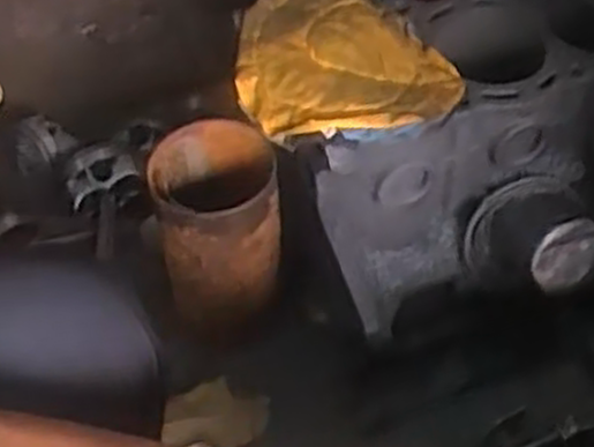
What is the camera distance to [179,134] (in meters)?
0.745

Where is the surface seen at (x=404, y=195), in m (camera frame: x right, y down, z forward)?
(0.079, -0.021, 0.675)

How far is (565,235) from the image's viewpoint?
648 mm

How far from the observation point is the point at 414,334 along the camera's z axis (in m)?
0.762

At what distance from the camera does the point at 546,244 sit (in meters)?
0.645

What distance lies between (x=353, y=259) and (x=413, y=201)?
0.203ft

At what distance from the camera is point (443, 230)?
72.5 centimetres

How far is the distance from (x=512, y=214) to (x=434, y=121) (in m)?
0.123

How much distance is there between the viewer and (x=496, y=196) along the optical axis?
0.697 m

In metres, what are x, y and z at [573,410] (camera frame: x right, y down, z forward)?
(0.227, 0.152, 0.753)

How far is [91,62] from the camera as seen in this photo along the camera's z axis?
1109 millimetres

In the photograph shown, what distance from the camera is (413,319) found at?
75.2cm

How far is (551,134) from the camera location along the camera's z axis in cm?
67.7

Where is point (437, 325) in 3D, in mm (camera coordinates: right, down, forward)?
(116, 81, 755)

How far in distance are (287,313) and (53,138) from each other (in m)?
0.298
